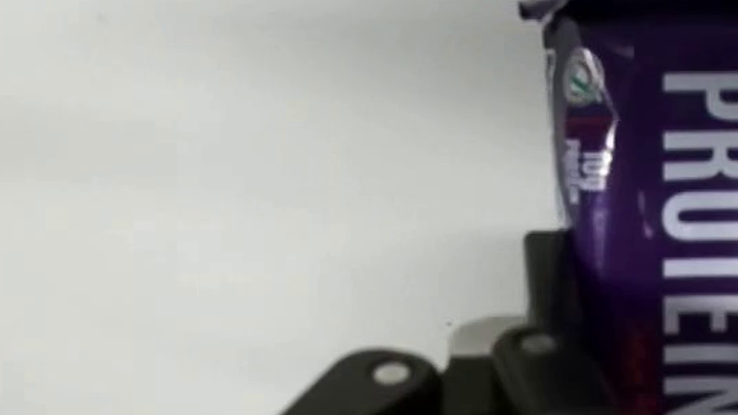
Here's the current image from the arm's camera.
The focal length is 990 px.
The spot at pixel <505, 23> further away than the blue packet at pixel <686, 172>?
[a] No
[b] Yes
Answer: b
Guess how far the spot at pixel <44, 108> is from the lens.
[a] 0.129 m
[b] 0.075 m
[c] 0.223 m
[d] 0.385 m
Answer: c
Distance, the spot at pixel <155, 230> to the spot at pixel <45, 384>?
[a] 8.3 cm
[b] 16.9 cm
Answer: a
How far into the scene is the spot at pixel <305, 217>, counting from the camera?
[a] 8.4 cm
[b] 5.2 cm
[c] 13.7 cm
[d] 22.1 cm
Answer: d
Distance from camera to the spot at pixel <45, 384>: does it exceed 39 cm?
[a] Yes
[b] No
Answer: b
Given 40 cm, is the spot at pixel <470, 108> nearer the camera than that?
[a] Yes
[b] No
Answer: a
